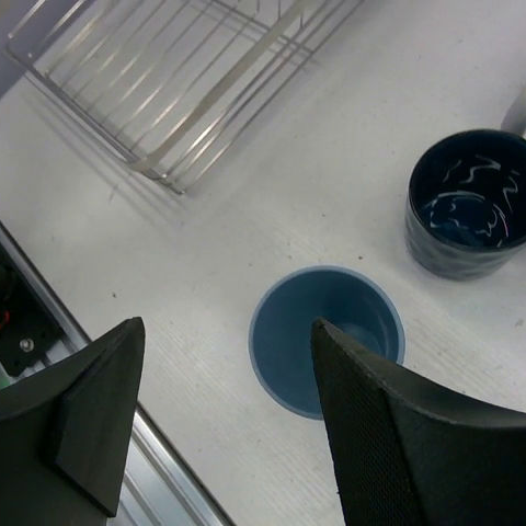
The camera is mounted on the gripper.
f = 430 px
[request] Suppose the image is rotated 180 degrees. Which of the light blue cup at 338,295 or the navy mug at 484,192 would end up nearer the top edge?
A) the light blue cup
B) the navy mug
[reply] A) the light blue cup
[request] Which side of the navy mug at 484,192, left or right in the image, would need padding to protect it from a sideways knock against the light blue cup at 338,295?
A) left
B) right
[reply] A) left
[request] If you pan a magnifier upward starting at the photo's bottom edge, which of the light blue cup at 338,295 or the navy mug at 484,192 does it pass over first?
A) the navy mug
B) the light blue cup
[reply] B) the light blue cup
[request] Is the gripper's left side, from the camera's view, the side facing the navy mug at 484,192?
A) yes
B) no
[reply] B) no
[request] Moving sideways, through which edge could the dish rack at 168,77 leave the frame after the shorter trip: right or left?
A) left
B) right
[reply] A) left
[request] Rotating the image by a half turn, which half holds the dish rack at 168,77, left or right?
A) left
B) right
[reply] B) right
